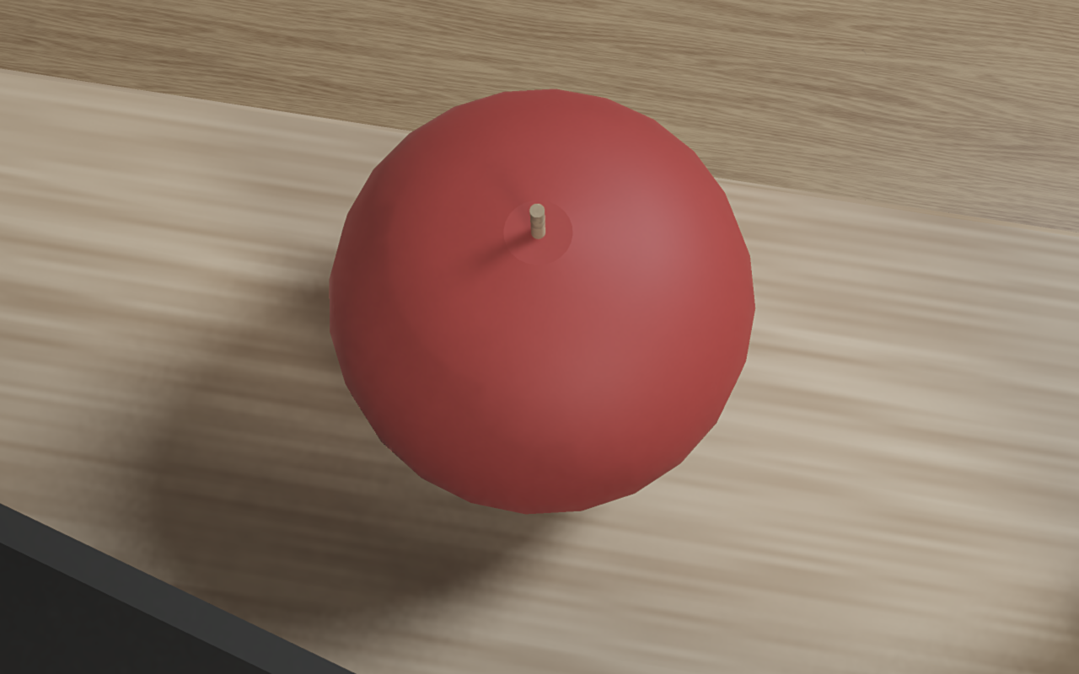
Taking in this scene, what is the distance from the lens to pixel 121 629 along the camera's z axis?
308mm

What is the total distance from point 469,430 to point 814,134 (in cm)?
82.7

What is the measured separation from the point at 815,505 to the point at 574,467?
0.256 ft

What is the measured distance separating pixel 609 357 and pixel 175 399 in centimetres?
12.0

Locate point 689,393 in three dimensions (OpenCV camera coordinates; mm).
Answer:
(27, 10, 263)

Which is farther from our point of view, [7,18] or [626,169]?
[7,18]

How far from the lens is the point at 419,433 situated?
26.4cm

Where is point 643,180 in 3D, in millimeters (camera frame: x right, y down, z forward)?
(19, -28, 260)

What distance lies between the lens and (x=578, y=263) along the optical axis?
25.1 cm

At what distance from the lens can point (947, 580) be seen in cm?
31.1

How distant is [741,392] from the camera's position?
1.062ft

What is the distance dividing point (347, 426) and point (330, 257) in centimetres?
4.1

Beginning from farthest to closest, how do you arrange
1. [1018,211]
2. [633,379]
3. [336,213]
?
1. [1018,211]
2. [336,213]
3. [633,379]

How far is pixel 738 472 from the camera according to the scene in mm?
319

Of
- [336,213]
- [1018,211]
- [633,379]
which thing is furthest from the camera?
[1018,211]

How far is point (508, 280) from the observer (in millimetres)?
251

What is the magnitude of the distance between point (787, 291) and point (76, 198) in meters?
0.168

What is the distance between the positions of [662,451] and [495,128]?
6.7 centimetres

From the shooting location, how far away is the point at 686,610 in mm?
310

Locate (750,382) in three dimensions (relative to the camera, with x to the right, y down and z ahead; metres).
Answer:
(0.047, 0.010, 0.324)

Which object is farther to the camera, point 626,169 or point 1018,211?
point 1018,211

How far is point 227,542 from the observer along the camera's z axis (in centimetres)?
31.6
